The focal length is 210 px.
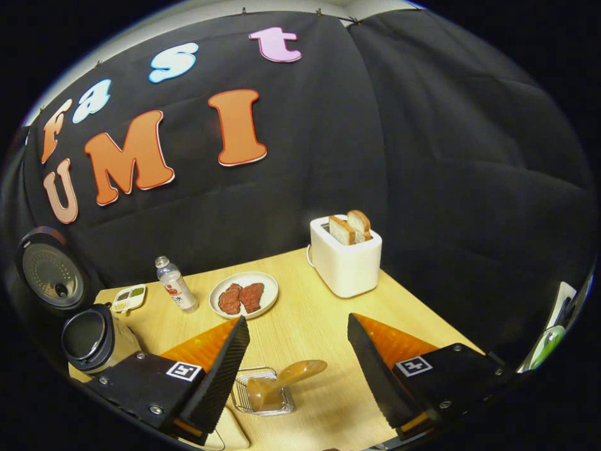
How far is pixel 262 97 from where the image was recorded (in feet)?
1.785

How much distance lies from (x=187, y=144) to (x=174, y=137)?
6.0 cm

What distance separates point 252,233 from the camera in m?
0.727

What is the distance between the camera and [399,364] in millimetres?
65

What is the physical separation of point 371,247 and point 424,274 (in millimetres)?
525

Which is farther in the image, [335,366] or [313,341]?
[313,341]

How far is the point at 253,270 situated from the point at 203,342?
595 mm

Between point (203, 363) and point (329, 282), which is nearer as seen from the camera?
point (203, 363)

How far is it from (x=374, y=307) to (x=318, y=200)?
47.3 centimetres

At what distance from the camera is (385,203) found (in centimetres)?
83.4

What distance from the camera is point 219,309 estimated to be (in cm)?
47.3

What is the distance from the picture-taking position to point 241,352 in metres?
0.110

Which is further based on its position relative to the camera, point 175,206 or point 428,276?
point 428,276

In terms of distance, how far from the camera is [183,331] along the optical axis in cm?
40.2

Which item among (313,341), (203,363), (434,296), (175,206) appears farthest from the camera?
(434,296)

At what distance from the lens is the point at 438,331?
29.8 centimetres

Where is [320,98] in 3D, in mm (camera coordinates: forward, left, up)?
(593, -78, 516)

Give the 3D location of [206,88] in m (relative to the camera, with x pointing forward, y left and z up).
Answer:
(0.472, 0.306, 0.522)

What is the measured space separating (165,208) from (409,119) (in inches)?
37.94

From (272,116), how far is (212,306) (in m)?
0.688

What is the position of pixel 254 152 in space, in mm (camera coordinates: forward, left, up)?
(618, 151, 272)

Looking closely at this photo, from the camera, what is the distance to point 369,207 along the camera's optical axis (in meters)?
0.820

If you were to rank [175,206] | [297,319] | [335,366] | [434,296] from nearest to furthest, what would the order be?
1. [335,366]
2. [297,319]
3. [175,206]
4. [434,296]
